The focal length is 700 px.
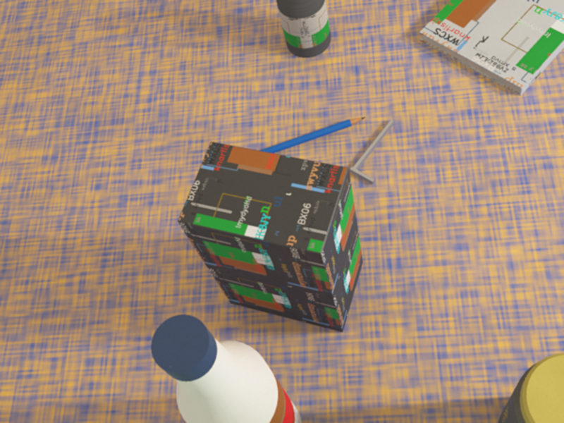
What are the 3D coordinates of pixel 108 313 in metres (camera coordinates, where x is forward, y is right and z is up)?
(0.620, -0.154, -0.090)

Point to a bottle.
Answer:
(218,376)

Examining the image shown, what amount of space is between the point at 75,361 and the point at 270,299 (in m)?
0.185

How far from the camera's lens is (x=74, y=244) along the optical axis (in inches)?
25.91

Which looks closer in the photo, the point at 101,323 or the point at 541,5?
the point at 101,323

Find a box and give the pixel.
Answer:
(276,233)

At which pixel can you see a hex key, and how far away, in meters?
[368, 152], 0.647 meters

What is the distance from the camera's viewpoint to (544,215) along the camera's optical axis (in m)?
0.596

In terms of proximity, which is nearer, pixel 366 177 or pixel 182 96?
pixel 366 177

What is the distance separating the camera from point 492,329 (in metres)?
0.559

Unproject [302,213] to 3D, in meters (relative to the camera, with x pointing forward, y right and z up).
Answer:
(0.453, 0.013, -0.002)

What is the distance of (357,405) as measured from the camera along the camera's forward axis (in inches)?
21.59

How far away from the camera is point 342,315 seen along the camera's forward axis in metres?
0.557

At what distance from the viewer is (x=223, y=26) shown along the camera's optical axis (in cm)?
75.5

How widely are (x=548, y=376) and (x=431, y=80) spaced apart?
345 mm

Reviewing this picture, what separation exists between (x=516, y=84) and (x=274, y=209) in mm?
314

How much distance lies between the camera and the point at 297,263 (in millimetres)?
465

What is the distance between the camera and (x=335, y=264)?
1.607 ft

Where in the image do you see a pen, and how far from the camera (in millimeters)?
(311, 135), 664 millimeters

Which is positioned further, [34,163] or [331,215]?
[34,163]

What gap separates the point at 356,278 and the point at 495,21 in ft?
0.980
